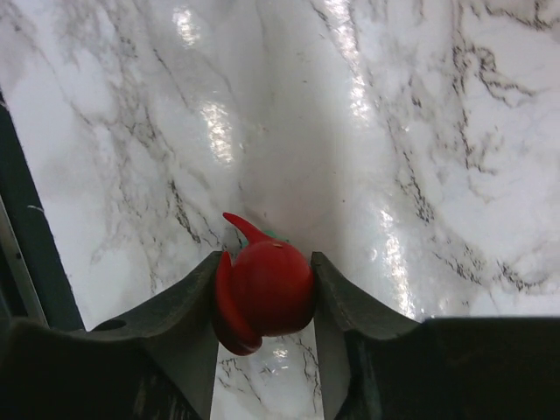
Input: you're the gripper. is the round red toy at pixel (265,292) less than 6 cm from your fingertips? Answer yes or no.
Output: yes
